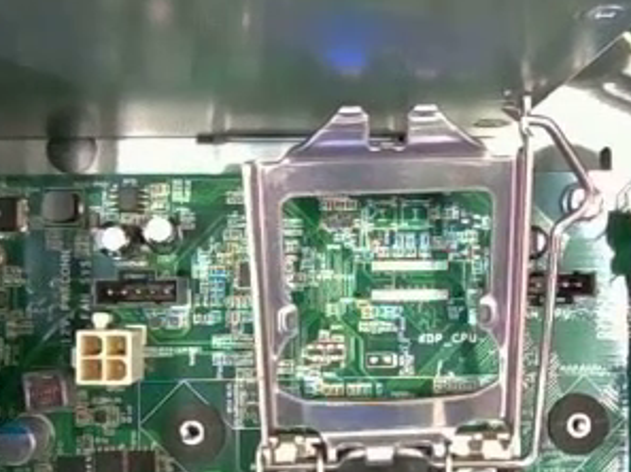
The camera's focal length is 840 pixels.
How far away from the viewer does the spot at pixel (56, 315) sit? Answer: ~0.162 m
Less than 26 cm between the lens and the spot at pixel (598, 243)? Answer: yes
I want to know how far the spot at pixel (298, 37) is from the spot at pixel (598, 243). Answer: ~0.086 m
